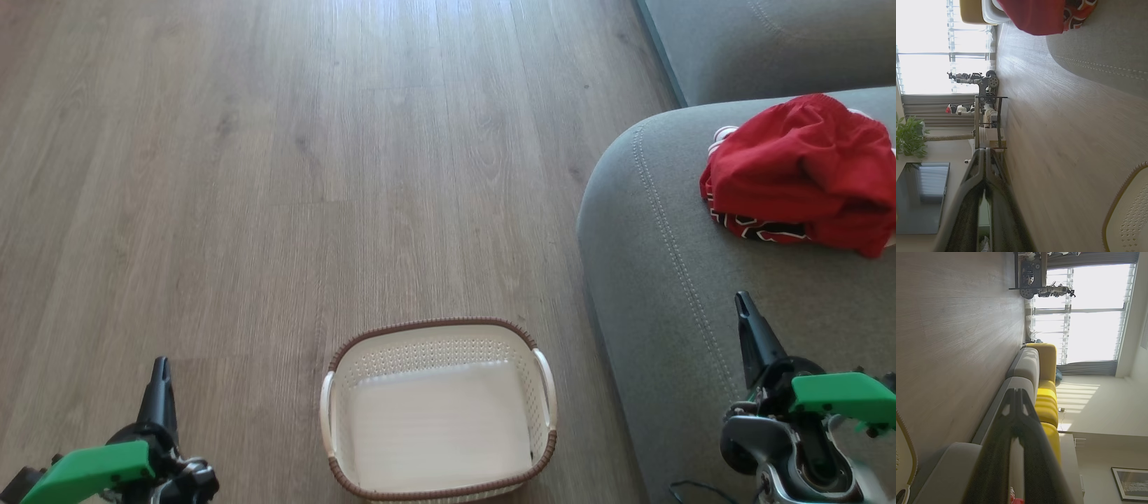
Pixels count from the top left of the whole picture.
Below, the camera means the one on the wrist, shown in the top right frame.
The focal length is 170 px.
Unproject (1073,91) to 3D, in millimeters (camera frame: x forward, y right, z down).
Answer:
(953, 248, -171)

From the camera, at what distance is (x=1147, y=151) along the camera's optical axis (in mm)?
585

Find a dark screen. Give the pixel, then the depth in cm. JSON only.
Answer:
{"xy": [914, 198], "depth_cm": 215.9}

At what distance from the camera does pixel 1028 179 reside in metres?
1.708

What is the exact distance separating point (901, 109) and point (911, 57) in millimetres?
1287

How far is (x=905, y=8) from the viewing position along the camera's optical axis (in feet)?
10.020

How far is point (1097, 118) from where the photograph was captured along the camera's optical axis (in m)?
0.785

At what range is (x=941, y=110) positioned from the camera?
12.749ft

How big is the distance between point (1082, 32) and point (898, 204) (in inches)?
108.96

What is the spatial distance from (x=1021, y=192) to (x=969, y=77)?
2.395 meters

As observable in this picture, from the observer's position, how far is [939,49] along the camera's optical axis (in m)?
3.505

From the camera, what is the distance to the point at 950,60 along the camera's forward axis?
11.979ft

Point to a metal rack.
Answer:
(976,119)

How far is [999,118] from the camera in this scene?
8.684 ft

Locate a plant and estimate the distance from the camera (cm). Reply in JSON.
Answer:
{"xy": [909, 138], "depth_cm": 324.1}

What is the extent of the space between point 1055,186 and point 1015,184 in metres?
1.136

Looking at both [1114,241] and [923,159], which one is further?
[923,159]

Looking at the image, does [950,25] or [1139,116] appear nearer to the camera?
[1139,116]

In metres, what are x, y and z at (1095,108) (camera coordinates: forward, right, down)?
(0.791, 0.294, -0.072)

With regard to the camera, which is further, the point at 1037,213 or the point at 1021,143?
the point at 1021,143

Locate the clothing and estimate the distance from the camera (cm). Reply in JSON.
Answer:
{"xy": [1040, 15], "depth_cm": 26.3}
